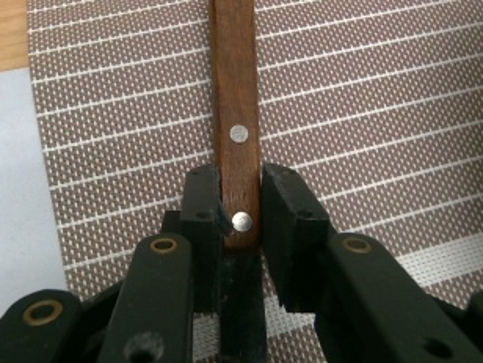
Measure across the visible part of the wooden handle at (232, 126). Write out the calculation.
Actual size ≈ 1.3 cm
Opposite edges: (213, 127), (257, 125)
Size in the image = √((257 − 213)² + (127 − 125)²) = 44 px
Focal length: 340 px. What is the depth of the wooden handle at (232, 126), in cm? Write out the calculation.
Distance = focal length × actual size ÷ size in the image = 340 × 1.3 ÷ 44 = 10.0 cm
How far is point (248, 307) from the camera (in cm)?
8.9
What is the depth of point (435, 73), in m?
0.13
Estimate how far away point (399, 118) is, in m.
0.12
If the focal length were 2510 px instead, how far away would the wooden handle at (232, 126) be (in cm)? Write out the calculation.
Distance = focal length × actual size ÷ size in the image = 2510 × 1.3 ÷ 44 = 74.2 cm
